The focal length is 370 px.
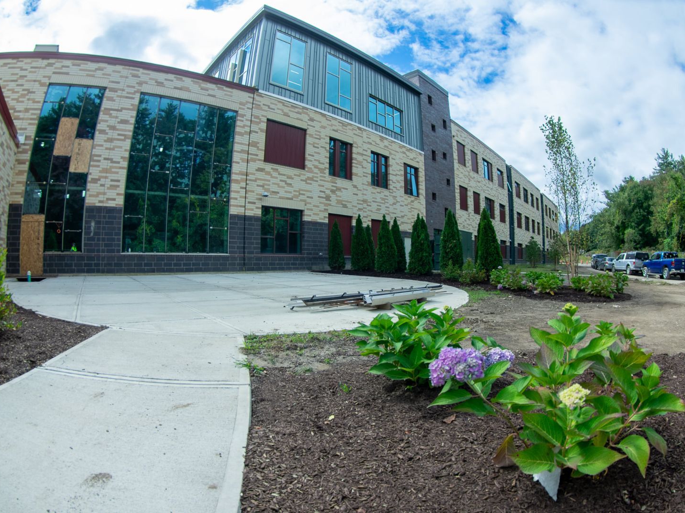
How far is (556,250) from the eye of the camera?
29.7 metres

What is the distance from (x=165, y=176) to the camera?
15746 millimetres

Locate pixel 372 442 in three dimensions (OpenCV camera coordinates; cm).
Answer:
(19, 113, 228)

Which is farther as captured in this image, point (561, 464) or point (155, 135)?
point (155, 135)

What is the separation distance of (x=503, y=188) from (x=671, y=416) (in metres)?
42.3

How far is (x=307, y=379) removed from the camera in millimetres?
3370

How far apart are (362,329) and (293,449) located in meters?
1.19

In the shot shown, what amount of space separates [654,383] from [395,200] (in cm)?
2294

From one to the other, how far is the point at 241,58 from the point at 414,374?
21428mm

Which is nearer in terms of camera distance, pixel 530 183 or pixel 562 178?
pixel 562 178

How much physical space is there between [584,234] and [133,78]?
18.3 meters

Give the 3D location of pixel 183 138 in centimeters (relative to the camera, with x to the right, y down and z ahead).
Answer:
(-677, -506, 1618)

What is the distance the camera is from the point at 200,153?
16545mm

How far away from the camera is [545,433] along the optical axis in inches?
59.6

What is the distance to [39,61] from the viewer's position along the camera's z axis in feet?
48.9

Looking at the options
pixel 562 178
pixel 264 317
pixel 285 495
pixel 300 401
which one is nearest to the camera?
pixel 285 495

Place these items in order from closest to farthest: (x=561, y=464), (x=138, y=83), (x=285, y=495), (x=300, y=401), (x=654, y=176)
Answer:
1. (x=561, y=464)
2. (x=285, y=495)
3. (x=300, y=401)
4. (x=138, y=83)
5. (x=654, y=176)

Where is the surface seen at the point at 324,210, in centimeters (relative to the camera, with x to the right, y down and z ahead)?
(-97, -250, 2021)

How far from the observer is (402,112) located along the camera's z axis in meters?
25.8

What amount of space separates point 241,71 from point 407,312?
2031cm

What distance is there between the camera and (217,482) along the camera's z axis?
1931 mm

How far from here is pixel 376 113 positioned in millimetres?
23851
